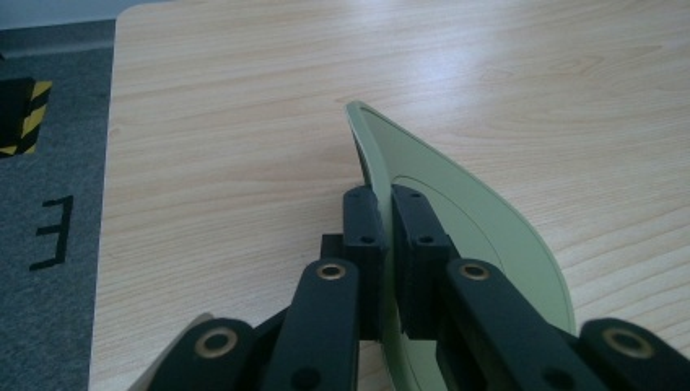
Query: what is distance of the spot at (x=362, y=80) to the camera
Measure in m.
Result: roughly 0.285 m
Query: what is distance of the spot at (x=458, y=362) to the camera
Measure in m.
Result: roughly 0.069 m
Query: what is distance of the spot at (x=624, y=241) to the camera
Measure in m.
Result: roughly 0.210 m
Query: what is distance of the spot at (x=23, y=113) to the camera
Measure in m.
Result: roughly 1.171 m
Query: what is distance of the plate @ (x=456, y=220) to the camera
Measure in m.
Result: roughly 0.167 m
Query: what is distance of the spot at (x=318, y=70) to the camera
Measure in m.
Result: roughly 0.289 m
